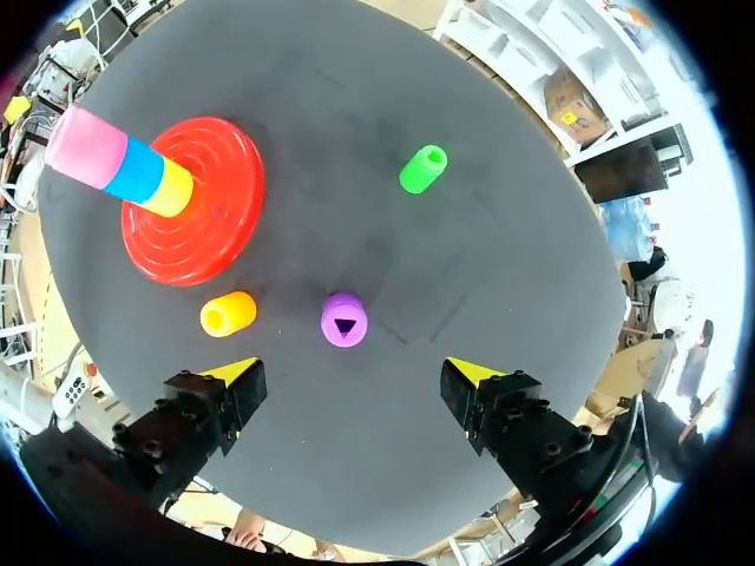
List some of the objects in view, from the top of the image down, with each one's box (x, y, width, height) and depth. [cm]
- red round plate: [122, 117, 142, 170]; 17.7 cm
- green cylinder: [400, 145, 48, 50]; 17.0 cm
- yellow cylinder: [140, 158, 53, 60]; 15.0 cm
- yellow cylinder: [201, 291, 56, 46]; 15.5 cm
- purple cylinder: [321, 292, 47, 56]; 16.9 cm

